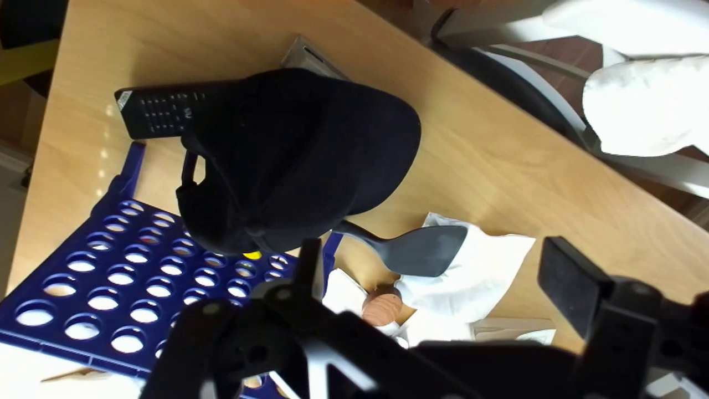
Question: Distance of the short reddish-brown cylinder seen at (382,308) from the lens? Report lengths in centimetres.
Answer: Approx. 58.2 centimetres

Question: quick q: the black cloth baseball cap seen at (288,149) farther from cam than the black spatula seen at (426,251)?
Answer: No

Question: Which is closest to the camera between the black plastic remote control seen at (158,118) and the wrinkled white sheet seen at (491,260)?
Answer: The black plastic remote control

